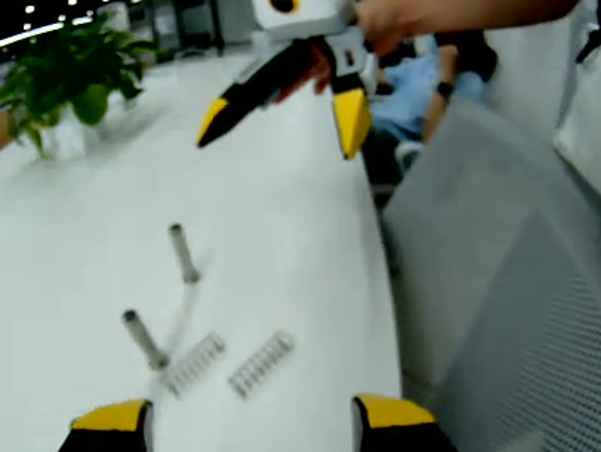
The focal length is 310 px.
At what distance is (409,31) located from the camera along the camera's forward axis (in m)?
0.277

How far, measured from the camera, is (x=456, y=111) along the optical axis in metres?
0.256

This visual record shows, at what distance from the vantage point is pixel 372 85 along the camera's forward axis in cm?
22.0

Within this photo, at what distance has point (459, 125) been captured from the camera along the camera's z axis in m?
0.252

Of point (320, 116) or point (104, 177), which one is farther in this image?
point (320, 116)

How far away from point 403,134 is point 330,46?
0.837m

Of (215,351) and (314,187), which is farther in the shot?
(314,187)

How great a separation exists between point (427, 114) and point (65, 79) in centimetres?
97.7

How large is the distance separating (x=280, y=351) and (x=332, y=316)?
5.1 cm

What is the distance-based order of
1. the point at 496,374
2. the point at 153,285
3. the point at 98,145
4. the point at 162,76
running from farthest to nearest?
the point at 162,76, the point at 98,145, the point at 153,285, the point at 496,374

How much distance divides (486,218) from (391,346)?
12.1cm

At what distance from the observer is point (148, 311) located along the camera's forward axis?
0.773 feet

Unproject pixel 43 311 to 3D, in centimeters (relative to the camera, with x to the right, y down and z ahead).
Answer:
(-25.0, 8.1, 22.4)

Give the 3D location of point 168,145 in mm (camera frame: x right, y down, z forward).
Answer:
(-232, -149, 517)

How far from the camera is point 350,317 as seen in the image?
0.777 ft

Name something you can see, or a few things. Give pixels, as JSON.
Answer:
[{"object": "grey mesh chair", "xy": [563, 338]}]

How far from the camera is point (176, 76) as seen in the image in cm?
116.8

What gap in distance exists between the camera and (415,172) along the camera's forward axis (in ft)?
1.003
